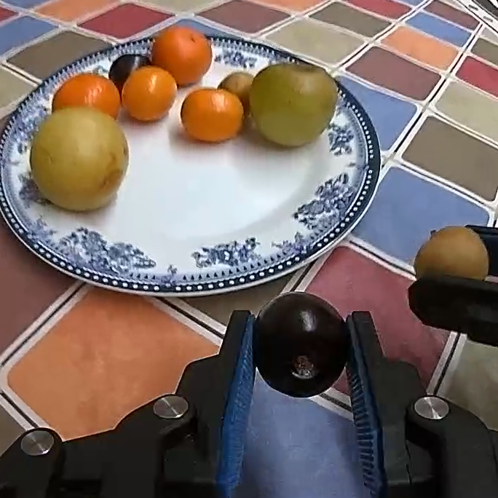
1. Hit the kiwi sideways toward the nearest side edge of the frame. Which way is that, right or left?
right
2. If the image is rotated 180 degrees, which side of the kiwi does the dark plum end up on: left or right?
right
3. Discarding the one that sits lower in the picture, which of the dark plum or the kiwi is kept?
the kiwi
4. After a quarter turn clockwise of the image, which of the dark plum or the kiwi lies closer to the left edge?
the dark plum
